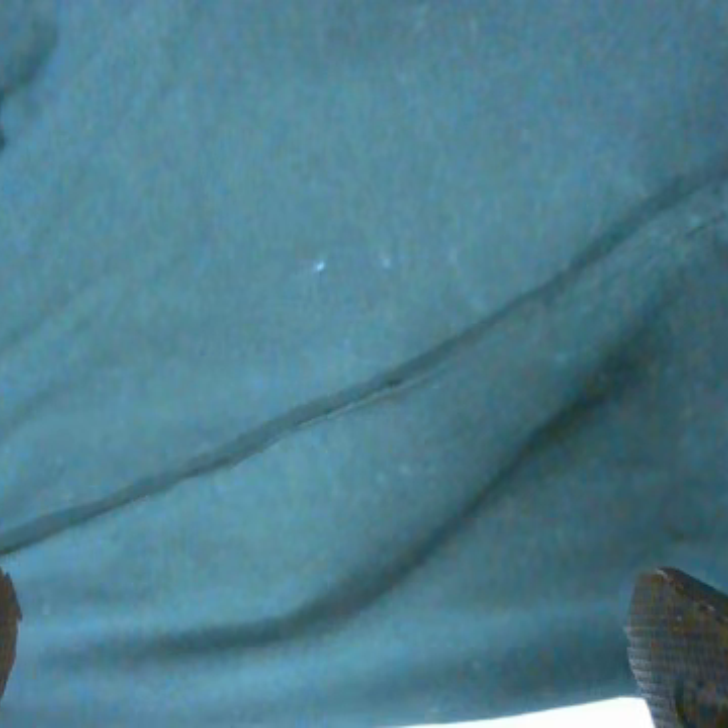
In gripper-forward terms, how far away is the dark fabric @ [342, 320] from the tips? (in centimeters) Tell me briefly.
14.7 cm ahead.
